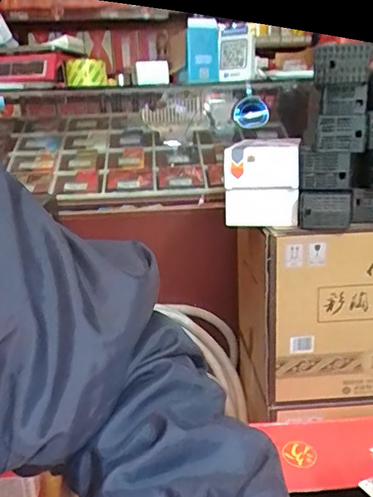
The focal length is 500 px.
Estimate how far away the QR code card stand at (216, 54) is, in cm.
110.7
